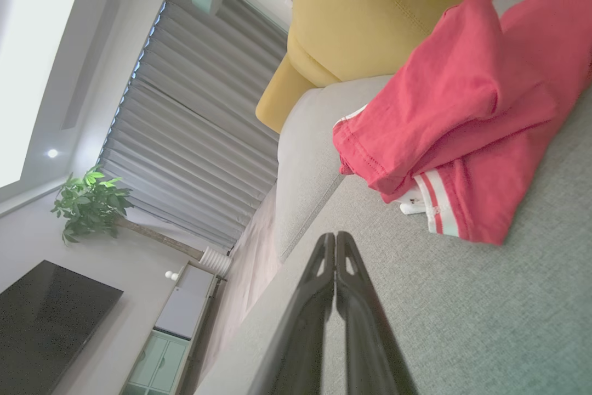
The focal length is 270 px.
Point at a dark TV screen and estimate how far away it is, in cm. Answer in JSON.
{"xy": [41, 323], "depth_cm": 191.4}
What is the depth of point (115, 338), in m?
2.23
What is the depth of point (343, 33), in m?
0.73
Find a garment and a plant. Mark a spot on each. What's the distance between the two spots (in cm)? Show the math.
Garment: pixel (474, 109), depth ≈ 15.3 cm
Plant: pixel (91, 199), depth ≈ 283.8 cm
Gap in the image plane ≈ 268.7 cm
Depth gap = 283.8 - 15.3 = 268.5 cm
Distance = √(gap in the image plane² + depth gap²) = √(268.7² + 268.5²) = 379.9 cm
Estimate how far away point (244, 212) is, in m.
3.97
